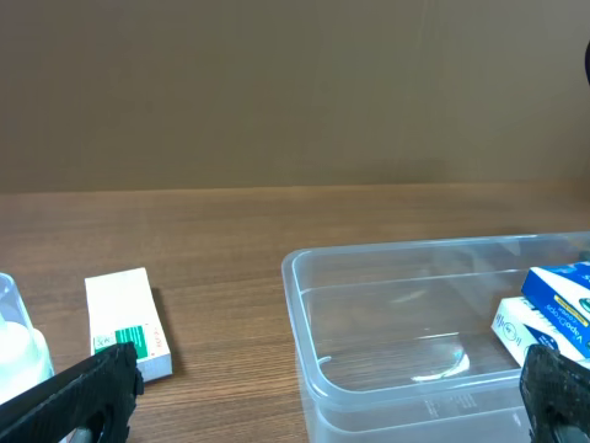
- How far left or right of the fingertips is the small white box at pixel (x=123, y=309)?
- It's 16.9 centimeters left.
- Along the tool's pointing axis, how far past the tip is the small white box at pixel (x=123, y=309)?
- That'd be 18.6 centimeters.
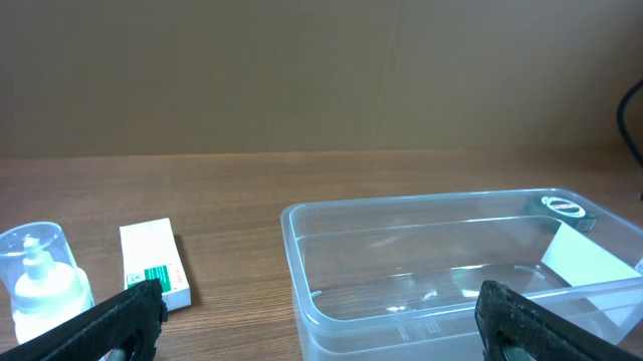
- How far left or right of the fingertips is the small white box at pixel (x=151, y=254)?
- It's 16.9 centimeters left.
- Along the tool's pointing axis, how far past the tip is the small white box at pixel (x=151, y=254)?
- That'd be 18.3 centimeters.
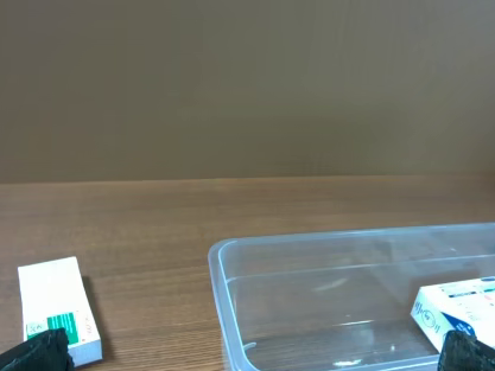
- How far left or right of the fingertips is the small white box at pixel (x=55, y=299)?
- It's 16.9 centimeters left.
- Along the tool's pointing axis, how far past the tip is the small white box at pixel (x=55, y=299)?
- That'd be 18.4 centimeters.
